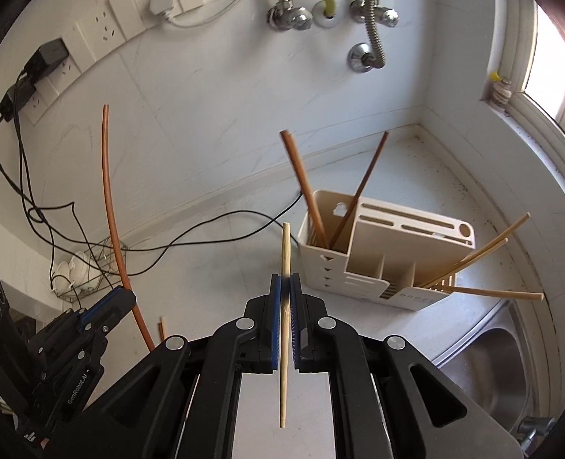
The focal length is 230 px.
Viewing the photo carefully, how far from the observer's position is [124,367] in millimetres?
334

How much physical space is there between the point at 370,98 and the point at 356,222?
331 mm

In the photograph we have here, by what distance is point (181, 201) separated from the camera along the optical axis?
1.526 feet

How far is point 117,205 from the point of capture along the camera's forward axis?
0.395 metres

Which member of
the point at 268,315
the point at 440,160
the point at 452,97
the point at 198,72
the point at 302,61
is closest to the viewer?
the point at 268,315

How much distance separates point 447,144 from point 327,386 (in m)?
0.597

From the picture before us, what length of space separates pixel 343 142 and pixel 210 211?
351mm

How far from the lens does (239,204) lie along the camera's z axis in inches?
19.47

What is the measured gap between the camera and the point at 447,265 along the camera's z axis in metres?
0.234

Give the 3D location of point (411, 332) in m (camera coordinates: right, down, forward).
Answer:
(0.214, 0.172, 0.299)

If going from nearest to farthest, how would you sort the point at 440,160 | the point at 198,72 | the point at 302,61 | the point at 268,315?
the point at 268,315, the point at 198,72, the point at 302,61, the point at 440,160

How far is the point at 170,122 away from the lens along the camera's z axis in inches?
12.27

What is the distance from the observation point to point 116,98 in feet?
0.754

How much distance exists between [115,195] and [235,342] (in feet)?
1.539

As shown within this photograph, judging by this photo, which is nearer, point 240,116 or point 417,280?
point 417,280

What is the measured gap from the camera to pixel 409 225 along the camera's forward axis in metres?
0.218

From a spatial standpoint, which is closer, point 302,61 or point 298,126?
point 302,61

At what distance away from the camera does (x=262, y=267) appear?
41.0 centimetres

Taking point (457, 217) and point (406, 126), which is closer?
point (457, 217)

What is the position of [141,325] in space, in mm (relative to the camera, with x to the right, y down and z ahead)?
(-121, 83, 152)

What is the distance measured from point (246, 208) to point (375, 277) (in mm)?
308

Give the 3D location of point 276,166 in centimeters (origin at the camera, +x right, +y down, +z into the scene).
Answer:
(-1.2, -13.8, 48.1)

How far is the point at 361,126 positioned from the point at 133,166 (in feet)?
1.618
